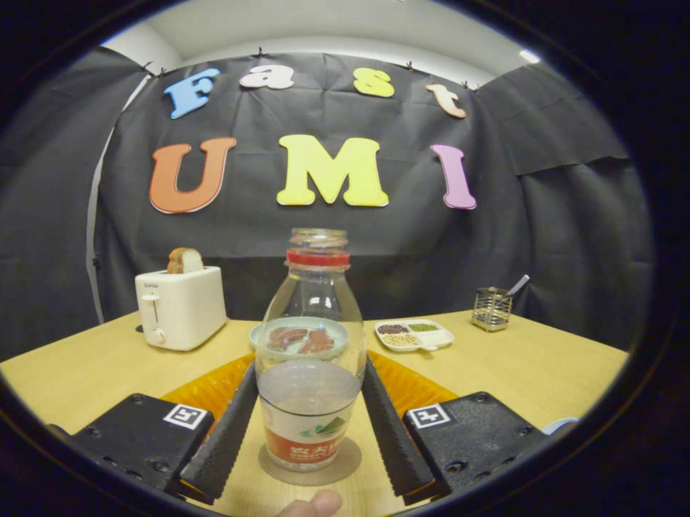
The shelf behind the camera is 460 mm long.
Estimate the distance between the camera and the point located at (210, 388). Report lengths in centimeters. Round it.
9cm.
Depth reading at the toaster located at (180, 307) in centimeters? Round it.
32cm.
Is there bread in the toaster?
Yes, there is.
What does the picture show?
A gripper's two jaws are around a clear plastic bottle on a wooden table, with a toaster, a plate of food, a divided dish and a wire basket behind it, and colourful letters on a black curtain.
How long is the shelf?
The shelf is 460 mm long.
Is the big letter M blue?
No, it's yellow.
